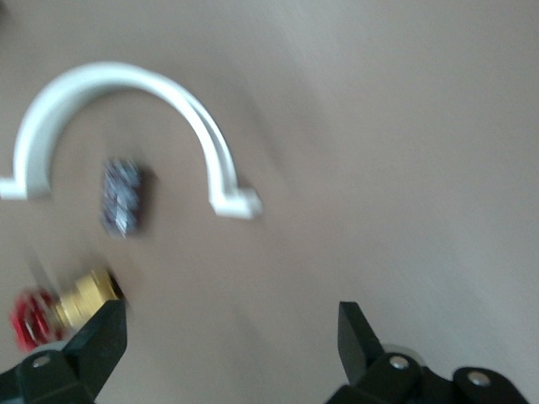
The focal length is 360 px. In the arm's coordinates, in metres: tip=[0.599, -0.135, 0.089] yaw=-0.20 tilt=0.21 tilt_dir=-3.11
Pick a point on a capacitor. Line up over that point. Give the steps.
Capacitor: pixel (122, 196)
Spot straight below the gripper: (267, 253)
Error right in the image ~ -0.096 m
Error up in the image ~ 0.045 m
Image right, in the arm's axes = (cos(yaw), sin(yaw)) = (cos(-0.20), sin(-0.20)) = (0.980, -0.199)
Image up, in the arm's axes = (-sin(yaw), cos(yaw)) = (0.199, 0.980)
Move = error right * image right + error up * image up = -0.096 * (0.980, -0.199) + 0.045 * (0.199, 0.980) = (-0.085, 0.063) m
Target = tip + move = (0.599, -0.135) + (-0.085, 0.063) = (0.514, -0.072) m
Length of the move = sqrt((-0.085)**2 + 0.063**2) = 0.106 m
Lined up before moving (within 0.02 m)? 0.106 >= 0.02, so no
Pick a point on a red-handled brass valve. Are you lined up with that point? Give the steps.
Red-handled brass valve: pixel (61, 310)
Spot straight below the gripper: (267, 253)
Error right in the image ~ -0.156 m
Error up in the image ~ -0.045 m
Image right, in the arm's axes = (cos(yaw), sin(yaw)) = (cos(-0.20), sin(-0.20)) = (0.980, -0.199)
Image up, in the arm's axes = (-sin(yaw), cos(yaw)) = (0.199, 0.980)
Move = error right * image right + error up * image up = -0.156 * (0.980, -0.199) + (-0.045) * (0.199, 0.980) = (-0.162, -0.013) m
Target = tip + move = (0.599, -0.135) + (-0.162, -0.013) = (0.437, -0.148) m
Length of the move = sqrt((-0.162)**2 + (-0.013)**2) = 0.163 m
Lined up (within 0.02 m)? 0.163 >= 0.02, so no
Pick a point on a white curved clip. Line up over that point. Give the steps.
White curved clip: pixel (109, 75)
Spot straight below the gripper: (267, 253)
Error right in the image ~ -0.104 m
Error up in the image ~ 0.127 m
Image right, in the arm's axes = (cos(yaw), sin(yaw)) = (cos(-0.20), sin(-0.20)) = (0.980, -0.199)
Image up, in the arm's axes = (-sin(yaw), cos(yaw)) = (0.199, 0.980)
Move = error right * image right + error up * image up = -0.104 * (0.980, -0.199) + 0.127 * (0.199, 0.980) = (-0.077, 0.145) m
Target = tip + move = (0.599, -0.135) + (-0.077, 0.145) = (0.522, 0.010) m
Length of the move = sqrt((-0.077)**2 + 0.145**2) = 0.164 m
Lined up before moving (within 0.02 m)? 0.164 >= 0.02, so no
